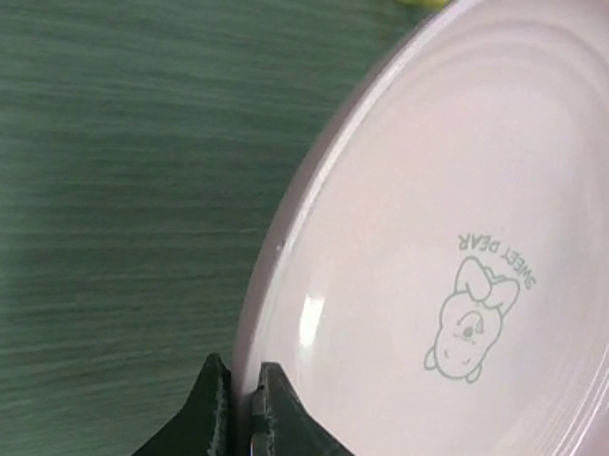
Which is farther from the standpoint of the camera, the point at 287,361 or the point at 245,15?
the point at 245,15

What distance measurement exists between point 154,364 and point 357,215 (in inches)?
5.67

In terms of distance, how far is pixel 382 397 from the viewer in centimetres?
17.7

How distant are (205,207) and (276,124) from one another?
64mm

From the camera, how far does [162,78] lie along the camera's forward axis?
302 mm

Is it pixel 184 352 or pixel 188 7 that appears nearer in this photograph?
pixel 184 352

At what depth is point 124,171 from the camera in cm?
27.9

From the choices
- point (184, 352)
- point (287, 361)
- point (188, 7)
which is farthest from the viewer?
point (188, 7)

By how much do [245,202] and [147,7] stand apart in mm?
100

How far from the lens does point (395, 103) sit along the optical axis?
0.154 m

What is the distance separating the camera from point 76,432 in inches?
9.46

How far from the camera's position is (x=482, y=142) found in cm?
18.0

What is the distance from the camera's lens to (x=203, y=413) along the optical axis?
0.105 m

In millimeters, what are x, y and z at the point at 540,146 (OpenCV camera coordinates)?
(67, -23, 193)

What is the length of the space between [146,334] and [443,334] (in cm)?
13.3

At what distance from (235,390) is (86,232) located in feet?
0.532

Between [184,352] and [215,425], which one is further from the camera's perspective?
[184,352]

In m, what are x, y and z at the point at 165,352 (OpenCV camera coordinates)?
(-0.059, 0.053, 0.270)

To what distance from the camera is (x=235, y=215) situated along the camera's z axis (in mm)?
307

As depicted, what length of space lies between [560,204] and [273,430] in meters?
0.141

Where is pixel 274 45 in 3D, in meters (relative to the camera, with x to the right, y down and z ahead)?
(-0.016, -0.094, 0.347)

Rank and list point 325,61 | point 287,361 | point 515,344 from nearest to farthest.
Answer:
point 287,361
point 515,344
point 325,61

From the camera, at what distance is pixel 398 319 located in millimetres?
176
